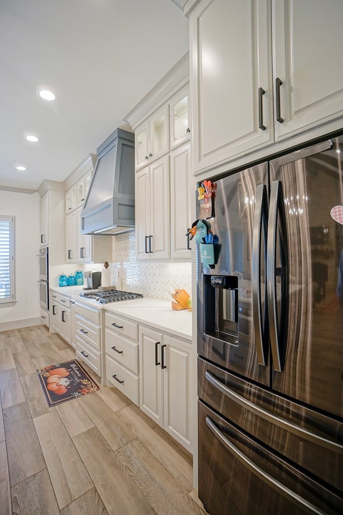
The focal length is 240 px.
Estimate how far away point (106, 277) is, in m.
3.561
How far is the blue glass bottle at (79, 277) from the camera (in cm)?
477.3
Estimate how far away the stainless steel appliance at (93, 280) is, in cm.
393.2
